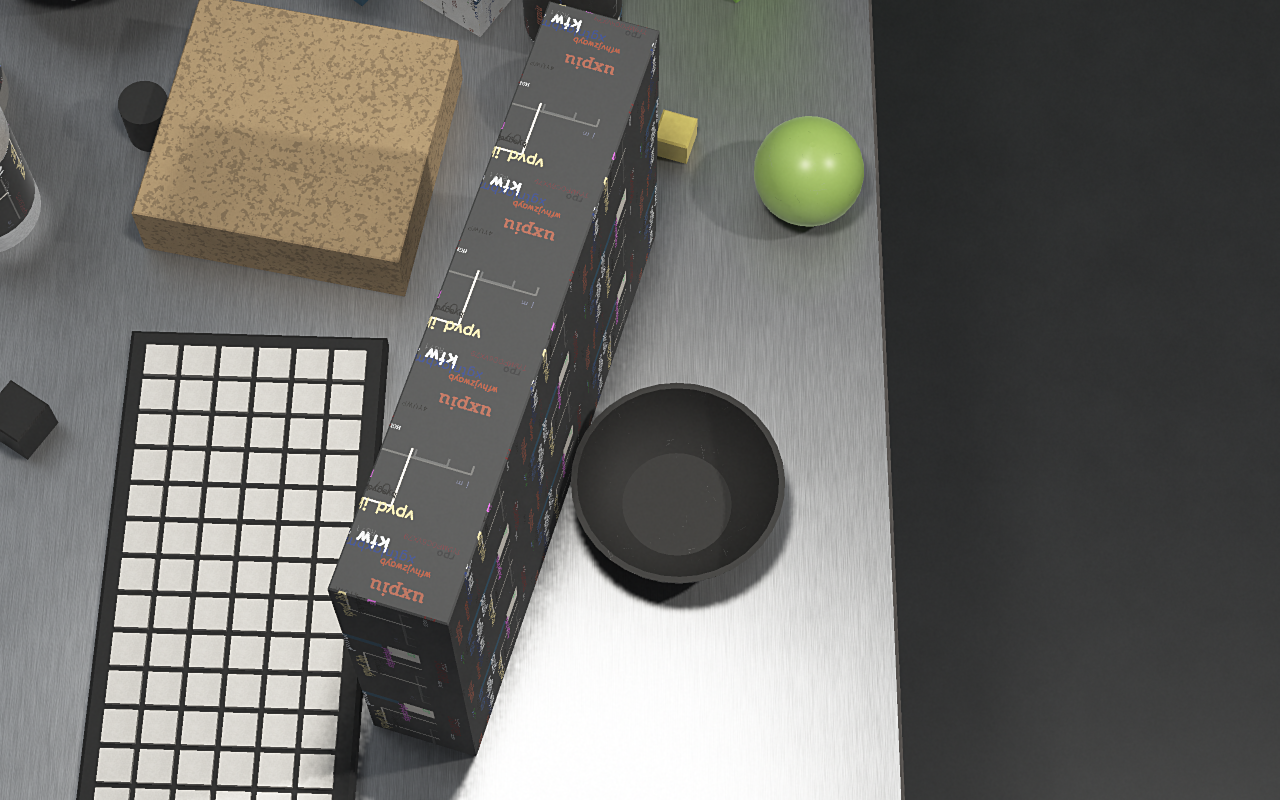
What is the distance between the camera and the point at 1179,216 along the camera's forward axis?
7.065ft

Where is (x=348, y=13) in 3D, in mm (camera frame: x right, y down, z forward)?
(-158, -210, 1374)

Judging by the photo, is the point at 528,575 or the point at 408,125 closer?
the point at 528,575

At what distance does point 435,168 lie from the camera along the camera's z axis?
4.347ft

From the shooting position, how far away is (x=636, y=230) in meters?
1.244

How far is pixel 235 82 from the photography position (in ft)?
4.296

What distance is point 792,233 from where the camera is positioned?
1.322m

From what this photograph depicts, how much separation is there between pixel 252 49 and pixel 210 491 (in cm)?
23.8

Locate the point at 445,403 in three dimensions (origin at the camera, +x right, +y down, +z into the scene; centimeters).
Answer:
(-8.2, 0.1, 106.2)

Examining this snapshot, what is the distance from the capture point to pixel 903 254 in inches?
84.19

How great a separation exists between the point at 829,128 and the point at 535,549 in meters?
0.267

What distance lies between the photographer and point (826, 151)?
127.8cm

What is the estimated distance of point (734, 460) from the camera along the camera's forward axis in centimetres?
126.1

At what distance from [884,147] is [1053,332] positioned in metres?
0.220

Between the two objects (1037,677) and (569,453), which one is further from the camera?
(1037,677)

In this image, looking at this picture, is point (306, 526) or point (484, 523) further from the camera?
point (306, 526)

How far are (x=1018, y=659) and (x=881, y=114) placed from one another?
0.499 meters

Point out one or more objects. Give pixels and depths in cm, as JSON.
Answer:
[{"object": "cylinder", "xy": [142, 112], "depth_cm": 131.5}]
